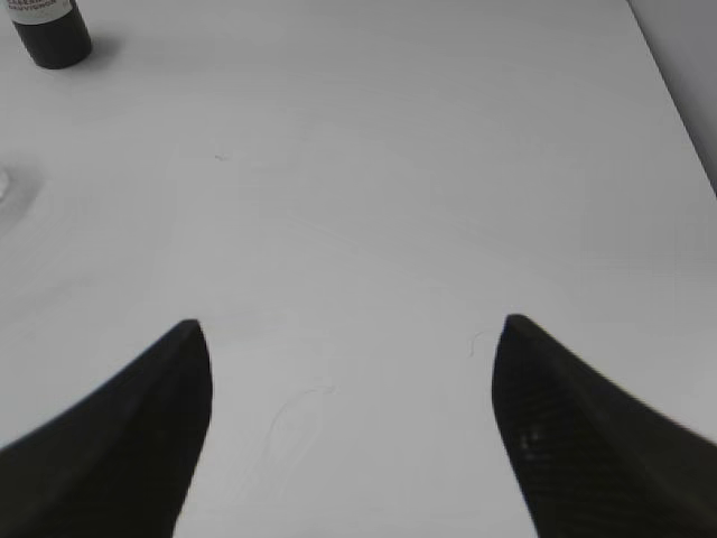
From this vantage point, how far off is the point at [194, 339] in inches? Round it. 4in.
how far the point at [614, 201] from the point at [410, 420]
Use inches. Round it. 10in.
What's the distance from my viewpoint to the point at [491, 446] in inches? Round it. 13in.
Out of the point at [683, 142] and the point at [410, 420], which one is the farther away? The point at [683, 142].
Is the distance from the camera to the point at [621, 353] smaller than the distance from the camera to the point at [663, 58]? Yes.
